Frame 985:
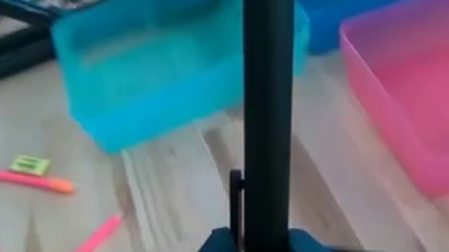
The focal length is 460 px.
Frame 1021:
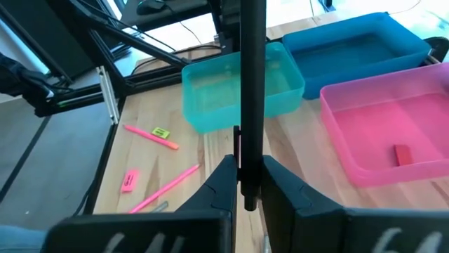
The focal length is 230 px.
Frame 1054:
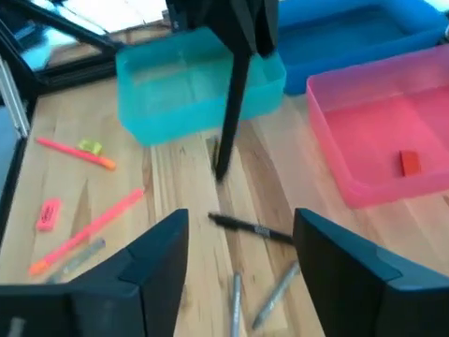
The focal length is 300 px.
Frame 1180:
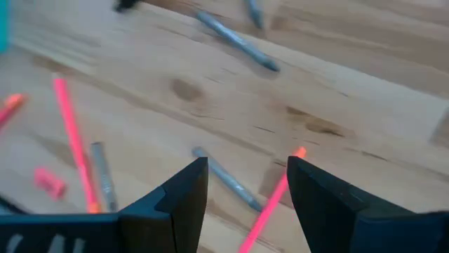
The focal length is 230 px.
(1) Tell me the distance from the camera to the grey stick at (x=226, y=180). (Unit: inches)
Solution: Around 8.7 inches
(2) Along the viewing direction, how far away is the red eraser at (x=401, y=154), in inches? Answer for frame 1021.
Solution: Around 14.8 inches
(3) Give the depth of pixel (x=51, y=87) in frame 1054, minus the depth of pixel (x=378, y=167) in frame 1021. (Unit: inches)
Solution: 8.7 inches
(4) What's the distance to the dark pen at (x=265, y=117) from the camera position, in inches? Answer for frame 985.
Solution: Around 3.8 inches
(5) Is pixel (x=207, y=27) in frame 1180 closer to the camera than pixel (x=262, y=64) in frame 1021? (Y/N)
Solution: N
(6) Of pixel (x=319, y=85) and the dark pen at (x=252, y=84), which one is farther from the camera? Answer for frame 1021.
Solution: Pixel (x=319, y=85)
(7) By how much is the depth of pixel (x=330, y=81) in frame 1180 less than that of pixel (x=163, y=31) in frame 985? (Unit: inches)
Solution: 17.2 inches
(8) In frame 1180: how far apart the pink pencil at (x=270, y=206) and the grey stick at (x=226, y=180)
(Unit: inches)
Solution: Around 1.9 inches
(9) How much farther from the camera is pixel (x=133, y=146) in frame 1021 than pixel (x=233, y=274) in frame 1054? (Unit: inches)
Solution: 6.8 inches
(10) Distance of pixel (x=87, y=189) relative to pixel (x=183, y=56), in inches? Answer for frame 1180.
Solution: Around 8.1 inches
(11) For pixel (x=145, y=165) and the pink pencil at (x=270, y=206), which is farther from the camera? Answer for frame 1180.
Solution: Pixel (x=145, y=165)
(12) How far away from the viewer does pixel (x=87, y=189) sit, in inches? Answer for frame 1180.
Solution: Around 10.9 inches
